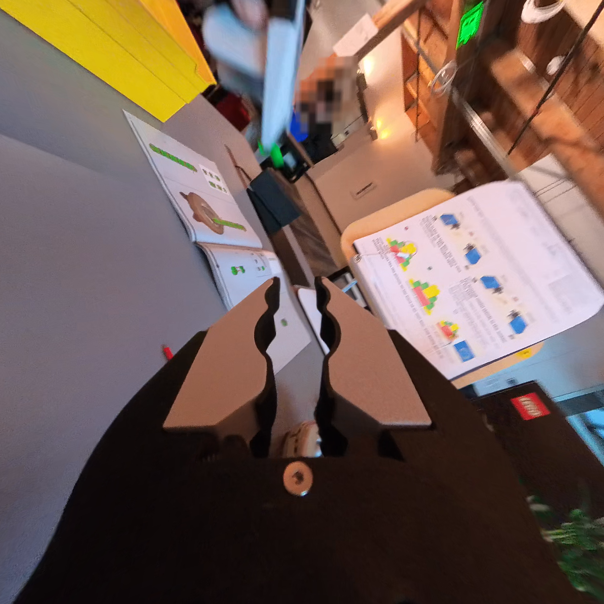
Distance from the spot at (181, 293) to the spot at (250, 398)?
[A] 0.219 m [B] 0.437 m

A

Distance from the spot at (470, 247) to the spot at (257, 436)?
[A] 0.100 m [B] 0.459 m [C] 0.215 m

B

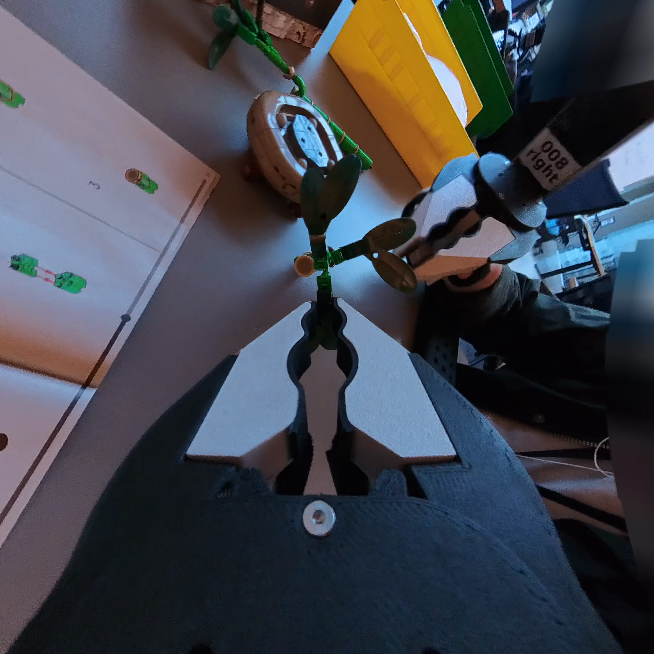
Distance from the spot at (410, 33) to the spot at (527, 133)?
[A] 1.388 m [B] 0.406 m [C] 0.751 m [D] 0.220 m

C

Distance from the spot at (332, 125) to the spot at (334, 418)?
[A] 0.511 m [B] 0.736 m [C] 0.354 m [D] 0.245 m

C

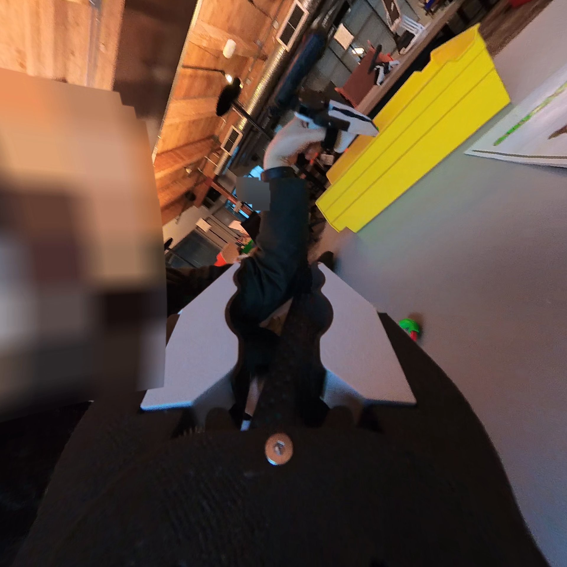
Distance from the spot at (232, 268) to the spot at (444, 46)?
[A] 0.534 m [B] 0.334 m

A

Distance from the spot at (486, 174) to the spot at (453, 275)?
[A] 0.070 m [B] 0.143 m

B

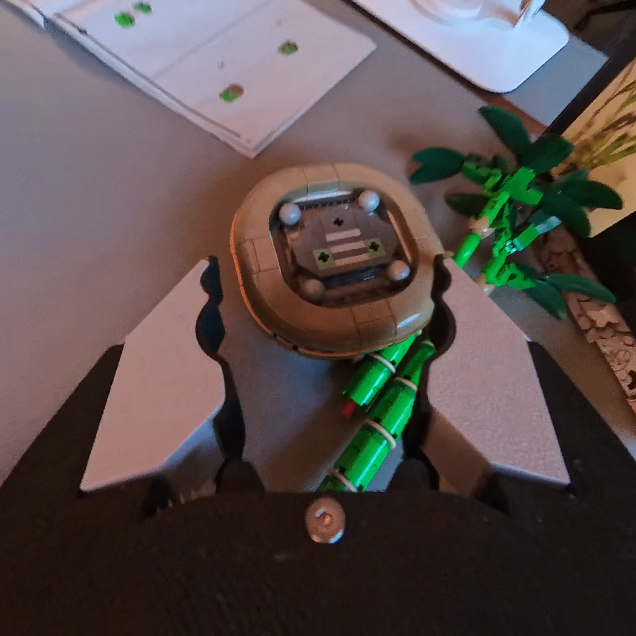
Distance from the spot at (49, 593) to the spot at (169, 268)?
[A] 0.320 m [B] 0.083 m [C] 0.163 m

C

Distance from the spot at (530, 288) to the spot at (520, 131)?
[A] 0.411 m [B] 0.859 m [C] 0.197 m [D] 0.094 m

D

